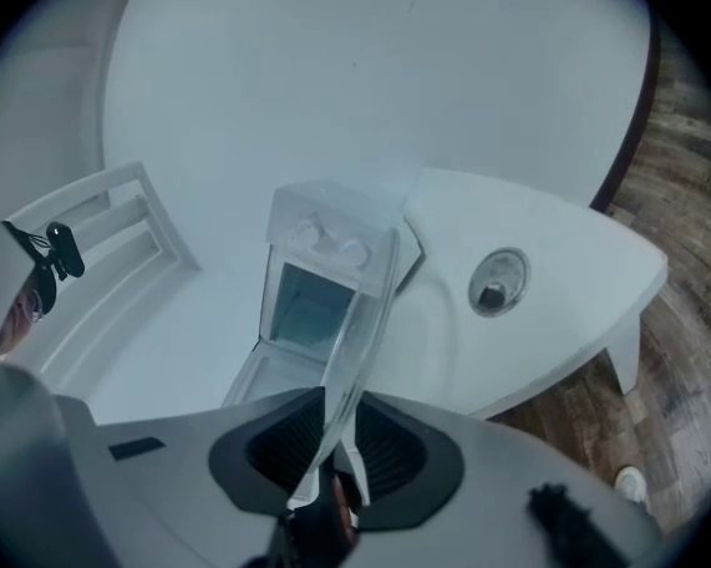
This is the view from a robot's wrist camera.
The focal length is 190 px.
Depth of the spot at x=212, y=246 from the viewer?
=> roughly 752 millimeters
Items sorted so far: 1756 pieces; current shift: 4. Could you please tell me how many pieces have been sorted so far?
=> So far, 1756 pieces have been sorted.
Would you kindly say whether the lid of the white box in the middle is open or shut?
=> Open
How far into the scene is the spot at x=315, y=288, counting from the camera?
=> roughly 684 millimeters
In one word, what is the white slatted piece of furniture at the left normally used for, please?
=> Sitting
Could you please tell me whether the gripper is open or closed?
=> Mostly closed, holding something
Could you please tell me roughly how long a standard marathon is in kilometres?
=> About 42 kilometres
